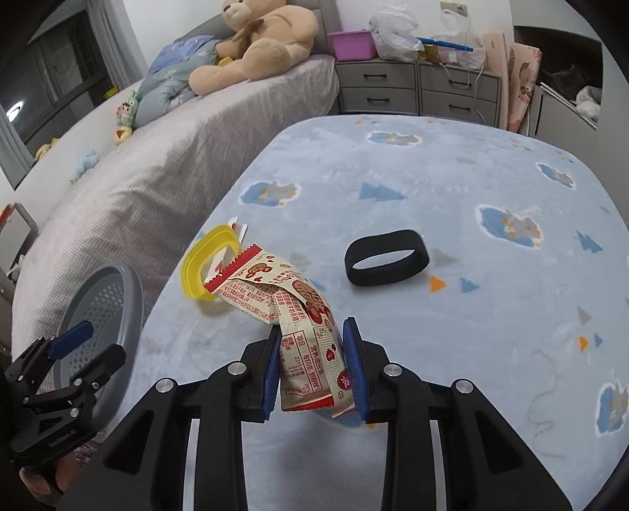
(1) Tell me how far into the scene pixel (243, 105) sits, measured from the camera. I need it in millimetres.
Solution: 605 mm.
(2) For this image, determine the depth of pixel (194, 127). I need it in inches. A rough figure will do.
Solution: 19 in.
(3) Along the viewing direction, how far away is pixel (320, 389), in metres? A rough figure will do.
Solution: 0.10 m.
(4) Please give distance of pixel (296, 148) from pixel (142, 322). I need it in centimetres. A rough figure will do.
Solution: 34 cm.
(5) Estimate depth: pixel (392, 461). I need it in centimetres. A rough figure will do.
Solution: 4 cm.
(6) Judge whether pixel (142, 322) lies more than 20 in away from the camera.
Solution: No.
